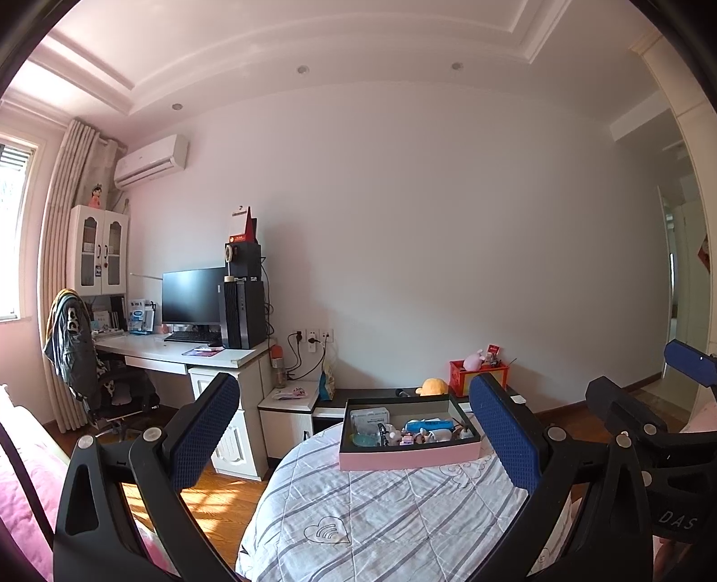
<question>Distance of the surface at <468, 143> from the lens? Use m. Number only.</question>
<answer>1.65</answer>
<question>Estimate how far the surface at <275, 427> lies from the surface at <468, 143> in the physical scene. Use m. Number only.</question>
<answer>2.17</answer>
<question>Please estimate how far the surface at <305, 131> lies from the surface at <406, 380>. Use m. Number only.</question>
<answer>1.82</answer>
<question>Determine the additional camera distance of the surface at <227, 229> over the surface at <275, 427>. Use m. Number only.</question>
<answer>0.40</answer>
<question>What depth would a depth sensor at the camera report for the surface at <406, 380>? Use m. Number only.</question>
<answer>1.67</answer>
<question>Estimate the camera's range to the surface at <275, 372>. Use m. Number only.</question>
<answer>1.57</answer>
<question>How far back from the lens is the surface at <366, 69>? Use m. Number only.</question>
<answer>1.52</answer>
